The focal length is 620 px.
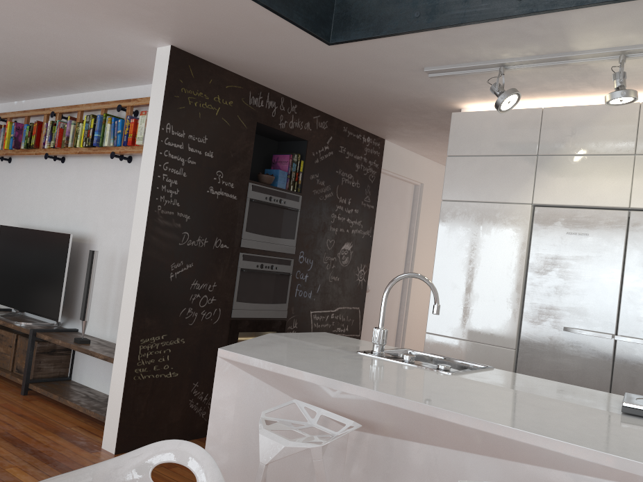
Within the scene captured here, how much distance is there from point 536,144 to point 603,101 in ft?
1.54

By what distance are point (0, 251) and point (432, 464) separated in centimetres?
488

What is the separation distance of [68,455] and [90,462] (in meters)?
0.16

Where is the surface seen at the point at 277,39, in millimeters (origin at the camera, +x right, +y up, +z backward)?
(-247, 1131, -3454)

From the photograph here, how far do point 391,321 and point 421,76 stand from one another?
3089 millimetres

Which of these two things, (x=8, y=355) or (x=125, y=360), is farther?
(x=8, y=355)

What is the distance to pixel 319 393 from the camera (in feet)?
7.73

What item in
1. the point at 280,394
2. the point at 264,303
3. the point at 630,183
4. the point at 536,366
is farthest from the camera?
the point at 264,303

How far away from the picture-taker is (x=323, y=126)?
16.4 feet

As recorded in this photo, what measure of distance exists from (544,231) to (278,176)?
1.97 m

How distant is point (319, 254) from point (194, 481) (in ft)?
7.12

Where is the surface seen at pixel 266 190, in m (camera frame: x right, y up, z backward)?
(-0.40, 0.37, -4.54)

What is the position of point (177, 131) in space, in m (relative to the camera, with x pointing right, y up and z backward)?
(-0.90, 0.69, -3.88)

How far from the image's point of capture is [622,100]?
2.94m

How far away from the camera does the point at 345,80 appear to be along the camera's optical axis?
4065mm

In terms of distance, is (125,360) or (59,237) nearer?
(125,360)

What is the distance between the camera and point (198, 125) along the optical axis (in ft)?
13.2

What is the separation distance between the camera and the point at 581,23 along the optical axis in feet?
9.01

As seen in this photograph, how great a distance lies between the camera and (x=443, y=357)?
3040 mm

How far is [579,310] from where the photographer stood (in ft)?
11.8

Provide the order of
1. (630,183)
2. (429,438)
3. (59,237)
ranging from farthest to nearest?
(59,237) > (630,183) > (429,438)

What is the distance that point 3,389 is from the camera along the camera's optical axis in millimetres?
4857
